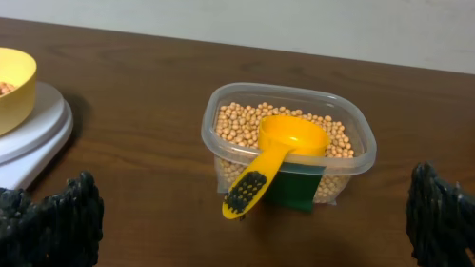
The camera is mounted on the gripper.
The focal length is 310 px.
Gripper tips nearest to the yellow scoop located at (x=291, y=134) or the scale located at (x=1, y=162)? the yellow scoop
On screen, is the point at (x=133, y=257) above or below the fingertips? below
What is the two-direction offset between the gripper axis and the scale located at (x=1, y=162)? left: 22.0 cm and down: 9.8 cm
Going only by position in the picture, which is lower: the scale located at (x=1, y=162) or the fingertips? the fingertips
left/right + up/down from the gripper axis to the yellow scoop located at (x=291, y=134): right: 4.4 cm and down: 9.8 cm
